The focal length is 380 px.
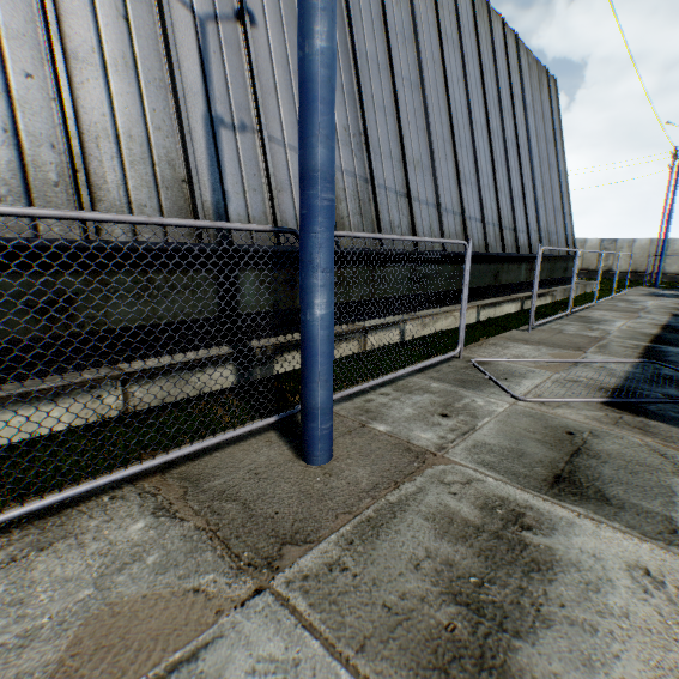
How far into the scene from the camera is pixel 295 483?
3320 millimetres

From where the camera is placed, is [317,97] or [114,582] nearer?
[114,582]

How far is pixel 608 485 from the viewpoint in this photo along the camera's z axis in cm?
327

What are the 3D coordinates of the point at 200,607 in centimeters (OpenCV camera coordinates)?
(-77, 149, 217)

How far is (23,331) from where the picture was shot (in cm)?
456

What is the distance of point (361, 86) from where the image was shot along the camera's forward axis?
861 centimetres

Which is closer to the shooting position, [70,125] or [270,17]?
[70,125]

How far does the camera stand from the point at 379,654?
1908 mm

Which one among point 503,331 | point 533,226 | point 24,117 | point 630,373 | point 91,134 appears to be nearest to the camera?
point 24,117

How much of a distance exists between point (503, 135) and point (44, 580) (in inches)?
686

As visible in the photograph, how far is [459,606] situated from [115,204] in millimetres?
5693

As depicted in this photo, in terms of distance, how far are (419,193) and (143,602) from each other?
1022 cm

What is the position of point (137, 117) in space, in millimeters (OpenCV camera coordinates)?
(-2769, -3047, 5356)

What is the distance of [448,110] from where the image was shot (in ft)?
38.1

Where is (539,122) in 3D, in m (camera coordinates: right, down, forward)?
(9.67, -10.44, 18.01)

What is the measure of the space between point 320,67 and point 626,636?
4059 millimetres

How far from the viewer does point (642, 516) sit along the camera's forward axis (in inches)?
113

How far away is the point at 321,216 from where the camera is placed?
3.10 m

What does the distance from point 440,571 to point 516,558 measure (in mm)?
544

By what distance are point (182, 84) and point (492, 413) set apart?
651cm

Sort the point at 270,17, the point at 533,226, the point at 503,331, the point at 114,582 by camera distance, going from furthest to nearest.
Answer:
1. the point at 533,226
2. the point at 503,331
3. the point at 270,17
4. the point at 114,582

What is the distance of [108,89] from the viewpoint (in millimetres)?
5129

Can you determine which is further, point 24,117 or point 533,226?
point 533,226
